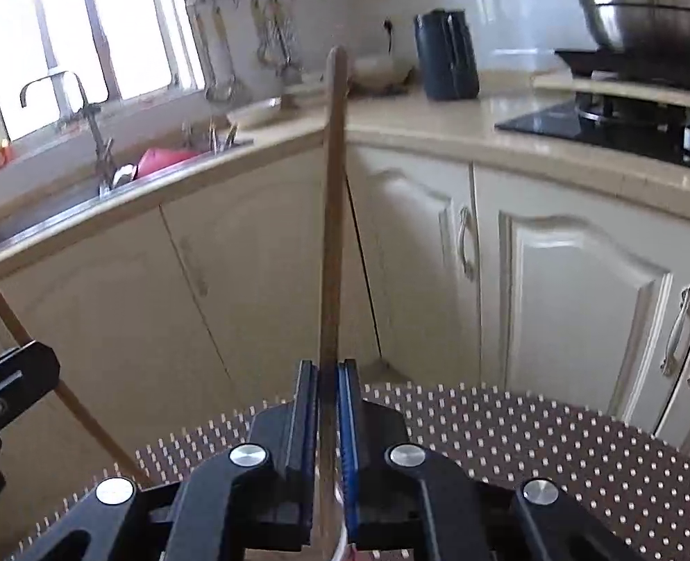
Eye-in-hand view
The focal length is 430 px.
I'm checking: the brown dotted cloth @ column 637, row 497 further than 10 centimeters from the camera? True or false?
True
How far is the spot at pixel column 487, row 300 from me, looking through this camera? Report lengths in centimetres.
77.7
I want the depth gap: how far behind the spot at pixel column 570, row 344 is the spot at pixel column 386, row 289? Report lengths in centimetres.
47.9
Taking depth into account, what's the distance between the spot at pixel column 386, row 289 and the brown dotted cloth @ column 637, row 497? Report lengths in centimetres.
91.8
